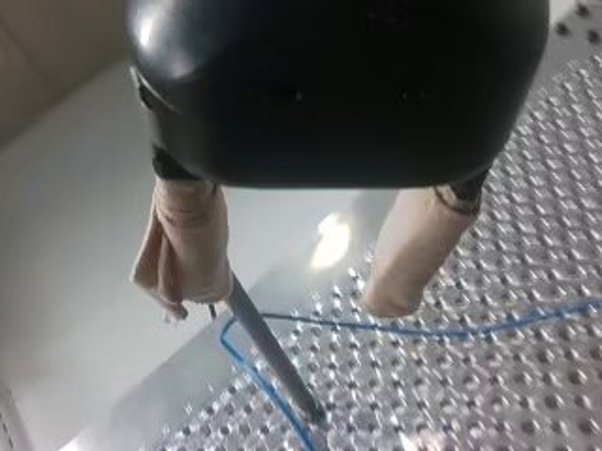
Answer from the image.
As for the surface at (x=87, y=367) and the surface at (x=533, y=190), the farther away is the surface at (x=87, y=367).
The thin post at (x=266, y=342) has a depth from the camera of 11.9 inches.
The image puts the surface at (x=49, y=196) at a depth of 73.7 inches.
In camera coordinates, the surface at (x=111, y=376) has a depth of 51.4 inches.
